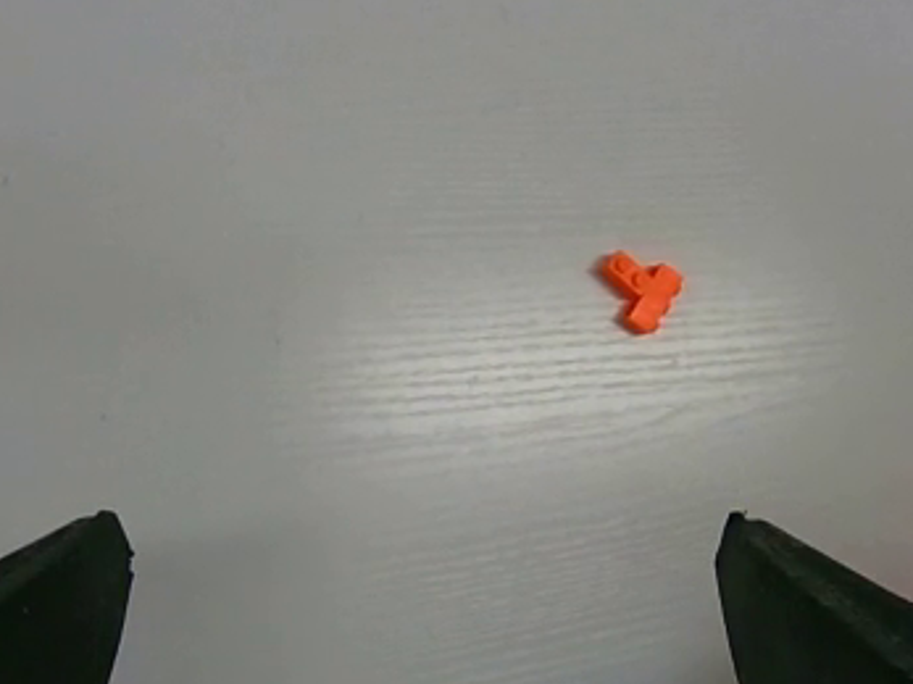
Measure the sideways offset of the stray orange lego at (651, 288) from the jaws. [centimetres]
7.3 centimetres right.
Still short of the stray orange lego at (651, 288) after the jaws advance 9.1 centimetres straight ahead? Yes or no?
Yes.
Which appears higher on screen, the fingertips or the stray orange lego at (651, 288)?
The stray orange lego at (651, 288).
